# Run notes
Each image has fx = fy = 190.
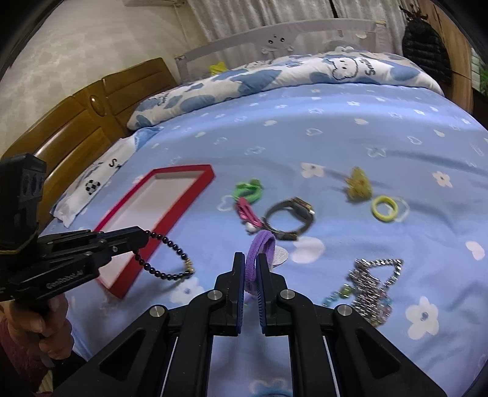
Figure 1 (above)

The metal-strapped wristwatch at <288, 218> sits 0.234 m from the camera.
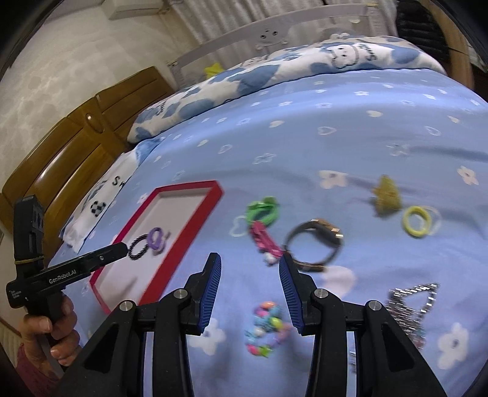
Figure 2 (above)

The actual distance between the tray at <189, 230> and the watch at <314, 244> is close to 0.176 m.
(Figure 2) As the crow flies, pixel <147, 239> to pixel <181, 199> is 0.125 m.
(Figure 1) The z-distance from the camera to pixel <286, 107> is 0.558 m.
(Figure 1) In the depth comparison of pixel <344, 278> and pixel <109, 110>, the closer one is pixel <344, 278>.
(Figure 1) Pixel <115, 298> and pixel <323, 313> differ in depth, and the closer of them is pixel <323, 313>.
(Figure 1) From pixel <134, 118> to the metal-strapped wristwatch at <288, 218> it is 1.318 m.
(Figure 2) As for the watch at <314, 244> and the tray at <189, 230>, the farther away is the tray.
